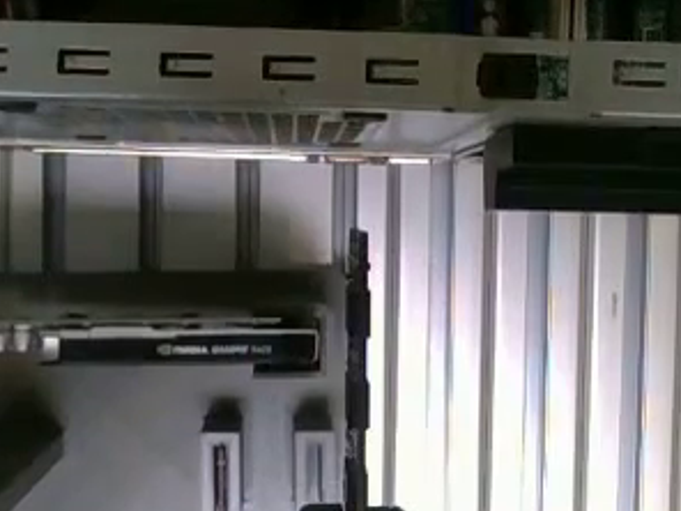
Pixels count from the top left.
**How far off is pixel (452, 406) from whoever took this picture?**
About 37.0 cm.

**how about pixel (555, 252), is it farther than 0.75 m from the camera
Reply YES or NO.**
NO.

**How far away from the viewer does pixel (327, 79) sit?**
About 19.5 cm.

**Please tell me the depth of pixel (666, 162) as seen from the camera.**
About 22.2 cm.

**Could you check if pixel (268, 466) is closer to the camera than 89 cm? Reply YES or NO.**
YES.

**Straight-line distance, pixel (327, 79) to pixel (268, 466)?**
About 20.8 cm.

